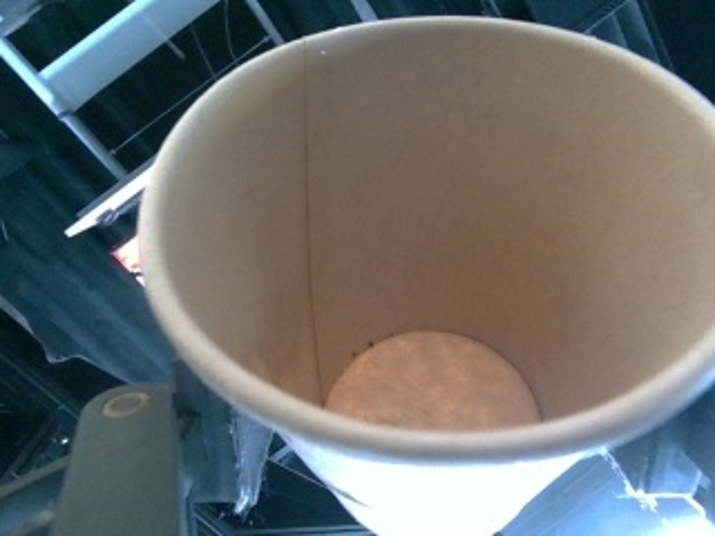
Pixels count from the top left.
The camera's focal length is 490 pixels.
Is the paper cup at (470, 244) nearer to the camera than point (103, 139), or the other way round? The paper cup at (470, 244)
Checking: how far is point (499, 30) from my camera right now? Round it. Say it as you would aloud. Three inches
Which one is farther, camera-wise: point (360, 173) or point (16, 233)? Point (16, 233)
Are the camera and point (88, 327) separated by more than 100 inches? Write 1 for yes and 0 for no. 0
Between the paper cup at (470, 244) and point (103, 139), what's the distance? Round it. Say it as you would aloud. Eighty-four inches
